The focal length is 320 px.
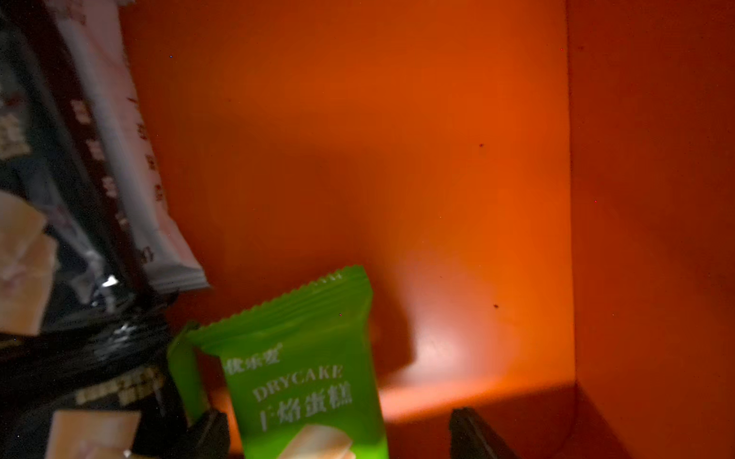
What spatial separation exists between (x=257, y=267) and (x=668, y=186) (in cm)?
11.3

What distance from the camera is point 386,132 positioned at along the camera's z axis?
10.4cm

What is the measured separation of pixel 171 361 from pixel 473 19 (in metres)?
0.129

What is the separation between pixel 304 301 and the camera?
0.087 meters

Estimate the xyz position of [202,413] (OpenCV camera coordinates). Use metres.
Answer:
(-0.047, 0.049, 0.086)

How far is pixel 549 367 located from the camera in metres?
0.126

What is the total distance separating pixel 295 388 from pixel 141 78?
0.095 meters

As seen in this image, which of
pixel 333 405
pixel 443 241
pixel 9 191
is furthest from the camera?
pixel 443 241

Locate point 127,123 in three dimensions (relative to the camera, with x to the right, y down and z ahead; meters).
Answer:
(-0.063, -0.026, 0.080)

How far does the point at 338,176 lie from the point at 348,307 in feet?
0.129

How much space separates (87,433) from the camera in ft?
0.227

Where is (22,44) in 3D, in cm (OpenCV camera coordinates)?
(-6.7, -3.4, 5.8)

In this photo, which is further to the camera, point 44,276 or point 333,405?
point 333,405

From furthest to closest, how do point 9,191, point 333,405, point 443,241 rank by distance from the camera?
1. point 443,241
2. point 333,405
3. point 9,191

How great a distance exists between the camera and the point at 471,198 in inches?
4.41

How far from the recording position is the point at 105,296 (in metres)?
0.070

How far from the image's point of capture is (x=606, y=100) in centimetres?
10.0

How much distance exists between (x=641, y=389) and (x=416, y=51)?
0.117m

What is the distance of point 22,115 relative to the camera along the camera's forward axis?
59 millimetres

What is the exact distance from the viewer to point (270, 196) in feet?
0.329

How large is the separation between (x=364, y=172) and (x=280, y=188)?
2.7 cm

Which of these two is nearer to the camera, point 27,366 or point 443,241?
point 27,366
